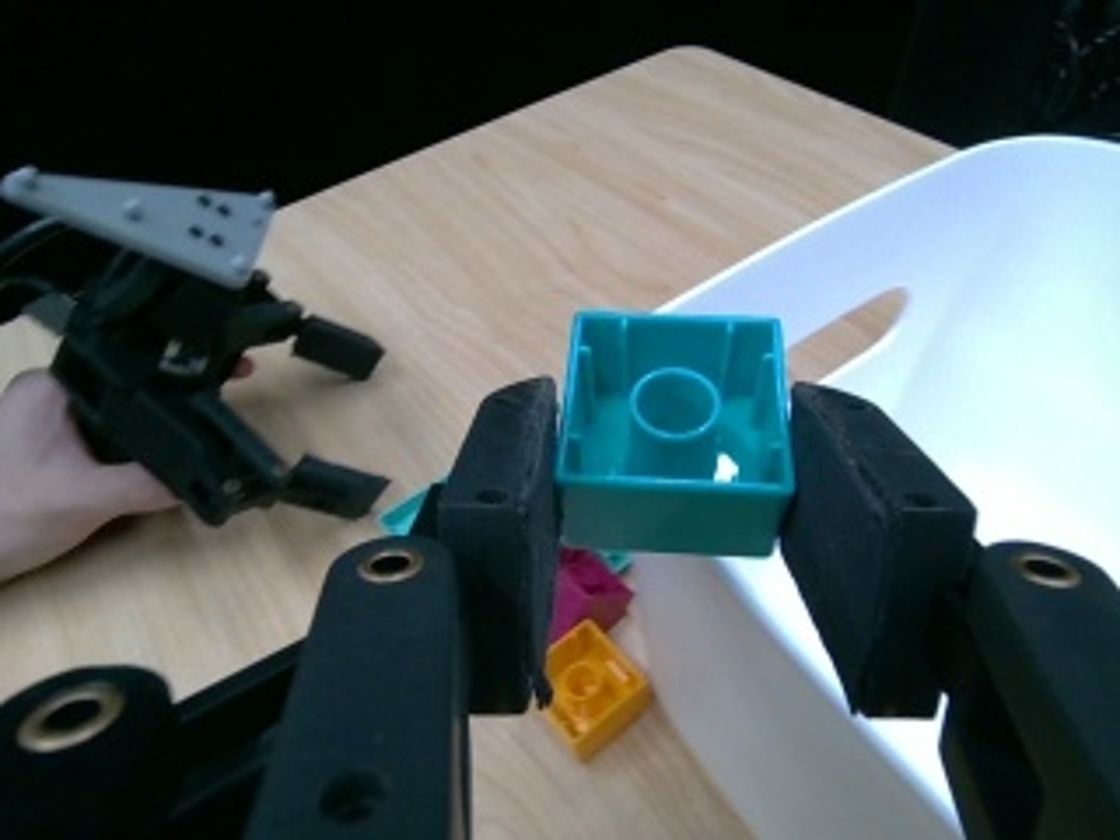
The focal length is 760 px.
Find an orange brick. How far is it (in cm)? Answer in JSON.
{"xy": [600, 684], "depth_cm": 25.3}
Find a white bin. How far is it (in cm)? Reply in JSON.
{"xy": [1097, 435], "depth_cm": 26.0}
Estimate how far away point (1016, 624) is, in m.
0.06
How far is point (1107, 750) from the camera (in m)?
0.05
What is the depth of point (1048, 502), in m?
0.28
